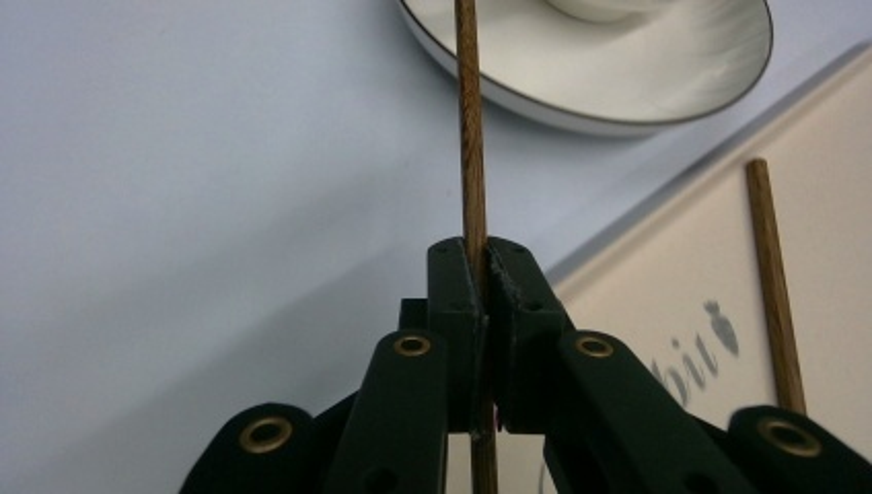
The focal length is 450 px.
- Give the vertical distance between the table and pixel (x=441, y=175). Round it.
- 0 cm.
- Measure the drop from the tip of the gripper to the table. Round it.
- 5 cm.
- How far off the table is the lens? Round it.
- 15 cm.
